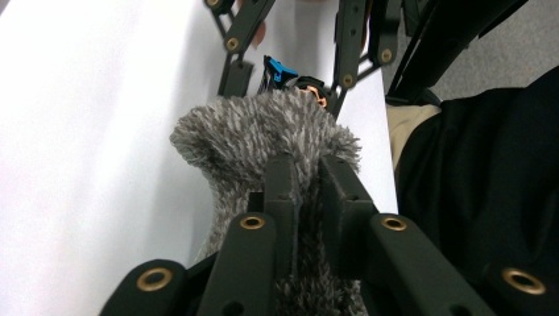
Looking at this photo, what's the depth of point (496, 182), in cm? 25.7
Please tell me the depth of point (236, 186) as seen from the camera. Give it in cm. 9.6
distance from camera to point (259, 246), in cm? 6.0
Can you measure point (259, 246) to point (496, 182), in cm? 28.2
